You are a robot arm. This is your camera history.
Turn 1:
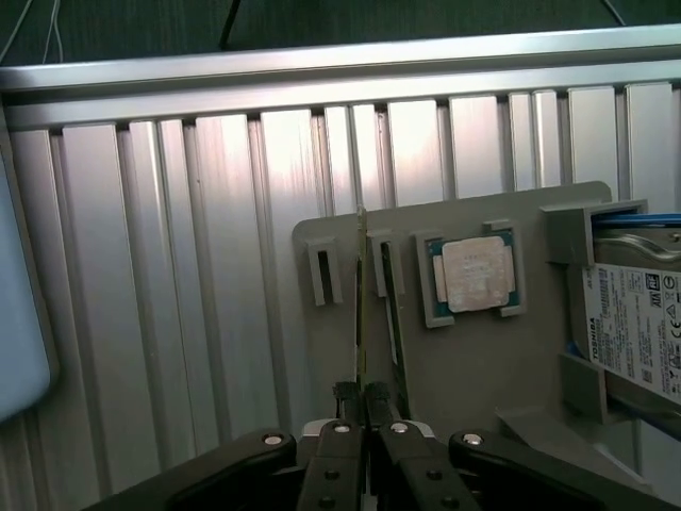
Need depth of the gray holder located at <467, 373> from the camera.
It's roughly 26.8 centimeters from the lens.
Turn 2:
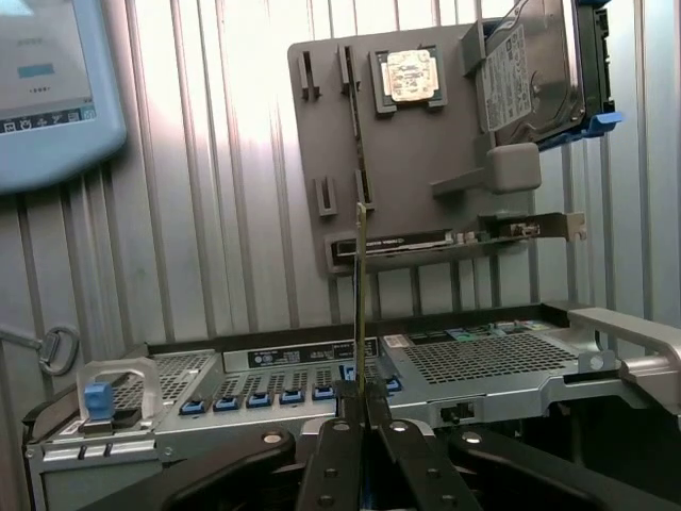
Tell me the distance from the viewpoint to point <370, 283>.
That's 40.6 centimeters.
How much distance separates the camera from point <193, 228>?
Looks like 39.2 centimeters.
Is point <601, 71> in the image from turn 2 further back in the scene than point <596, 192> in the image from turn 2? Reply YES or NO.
NO
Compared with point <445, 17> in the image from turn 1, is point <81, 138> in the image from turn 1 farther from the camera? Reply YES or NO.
NO
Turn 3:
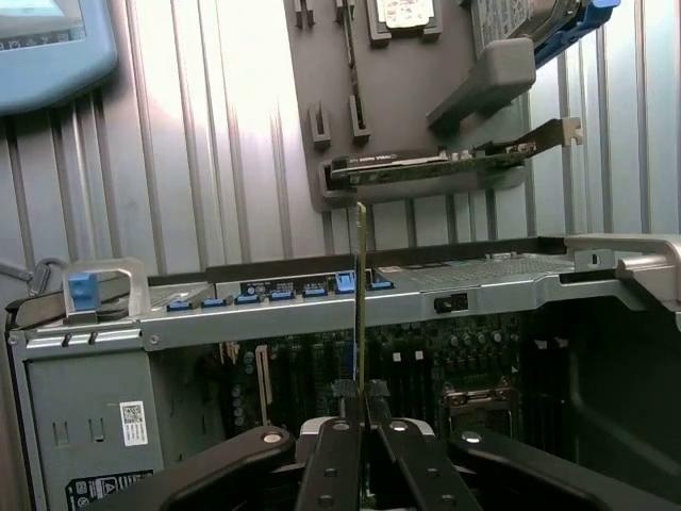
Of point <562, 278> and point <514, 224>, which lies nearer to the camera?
Point <562, 278> is in front.
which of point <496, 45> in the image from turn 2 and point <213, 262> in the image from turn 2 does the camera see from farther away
Point <213, 262> in the image from turn 2 is further away.
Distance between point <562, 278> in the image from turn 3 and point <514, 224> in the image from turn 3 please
About 16.2 centimeters apart.
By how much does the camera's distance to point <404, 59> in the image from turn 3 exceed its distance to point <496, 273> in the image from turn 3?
Just about 9.5 centimeters.
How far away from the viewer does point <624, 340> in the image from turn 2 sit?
29.6 centimeters.
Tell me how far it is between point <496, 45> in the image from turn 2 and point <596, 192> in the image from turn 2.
~18.8 centimeters
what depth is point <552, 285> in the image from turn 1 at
Point <552, 285> in the image from turn 1 sits about 26.7 centimeters away.
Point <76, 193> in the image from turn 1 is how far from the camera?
Somewhere near 25.6 centimeters.
